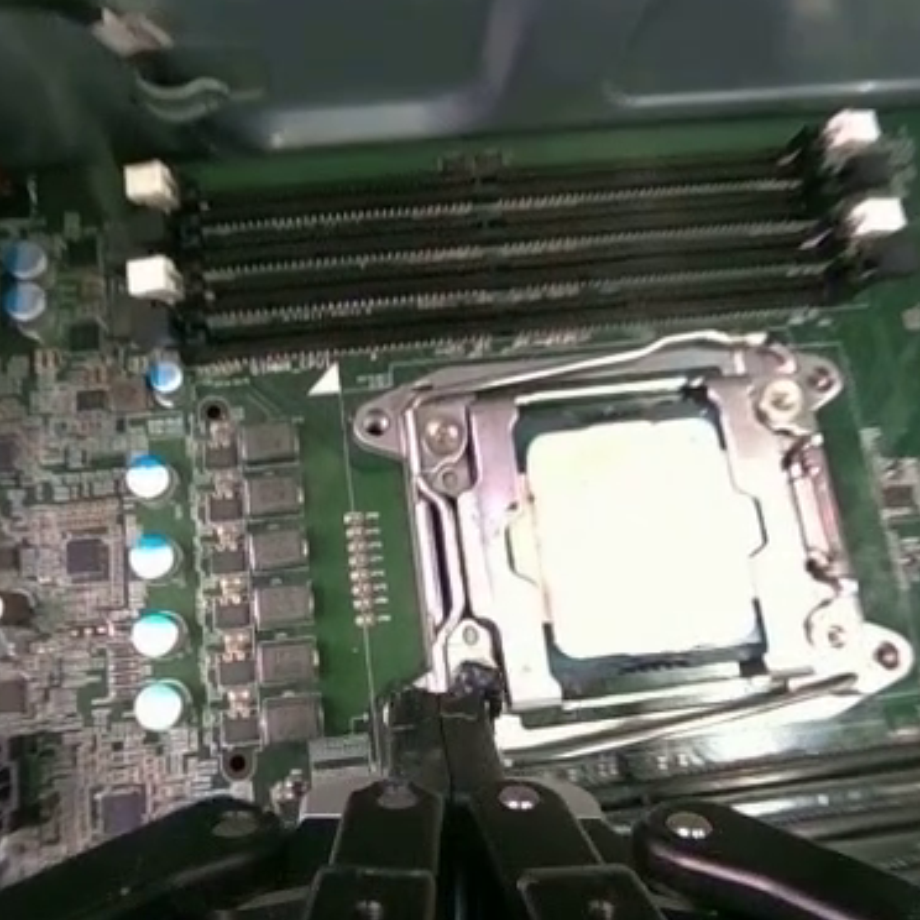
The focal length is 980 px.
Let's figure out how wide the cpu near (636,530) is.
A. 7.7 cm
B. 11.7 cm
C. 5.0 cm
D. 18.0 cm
C
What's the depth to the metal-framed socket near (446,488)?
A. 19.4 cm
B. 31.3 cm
A
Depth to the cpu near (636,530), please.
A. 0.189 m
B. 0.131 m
A
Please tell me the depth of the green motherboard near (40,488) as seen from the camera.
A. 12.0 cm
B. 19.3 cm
B
